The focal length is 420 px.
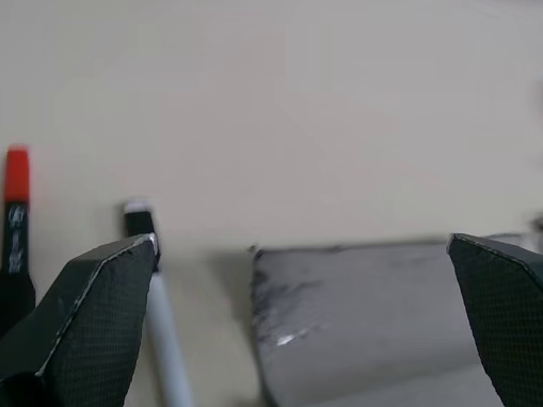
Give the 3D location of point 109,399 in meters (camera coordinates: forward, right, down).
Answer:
(0.071, -0.028, 0.034)

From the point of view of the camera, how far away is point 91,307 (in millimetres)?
67

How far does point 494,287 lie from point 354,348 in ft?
0.33

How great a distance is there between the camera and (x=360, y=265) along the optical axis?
0.19m

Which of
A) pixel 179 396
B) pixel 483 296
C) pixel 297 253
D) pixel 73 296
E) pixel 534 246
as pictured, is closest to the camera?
pixel 73 296

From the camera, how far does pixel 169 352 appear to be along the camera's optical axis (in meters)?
0.16

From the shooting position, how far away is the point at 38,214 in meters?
0.18

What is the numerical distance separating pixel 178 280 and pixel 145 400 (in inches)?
1.91

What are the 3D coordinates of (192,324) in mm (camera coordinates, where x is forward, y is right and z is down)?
(166, -31, 49)

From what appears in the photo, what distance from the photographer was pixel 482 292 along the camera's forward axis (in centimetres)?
8.8

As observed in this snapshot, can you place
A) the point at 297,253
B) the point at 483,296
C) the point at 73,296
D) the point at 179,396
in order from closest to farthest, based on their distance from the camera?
1. the point at 73,296
2. the point at 483,296
3. the point at 179,396
4. the point at 297,253

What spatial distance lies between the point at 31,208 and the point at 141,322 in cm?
12.0

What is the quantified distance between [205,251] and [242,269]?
0.060 feet

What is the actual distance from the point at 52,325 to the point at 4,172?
15.6 centimetres

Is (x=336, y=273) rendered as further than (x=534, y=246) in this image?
No

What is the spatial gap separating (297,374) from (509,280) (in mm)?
107

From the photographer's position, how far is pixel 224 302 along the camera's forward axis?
0.18m

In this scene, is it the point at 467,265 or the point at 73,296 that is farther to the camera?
the point at 467,265

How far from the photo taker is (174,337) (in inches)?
6.32

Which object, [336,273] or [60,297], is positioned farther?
[336,273]

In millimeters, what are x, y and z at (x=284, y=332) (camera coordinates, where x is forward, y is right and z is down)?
(173, 5, 54)

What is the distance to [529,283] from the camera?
0.07 meters

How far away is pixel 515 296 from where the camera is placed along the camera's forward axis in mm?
77
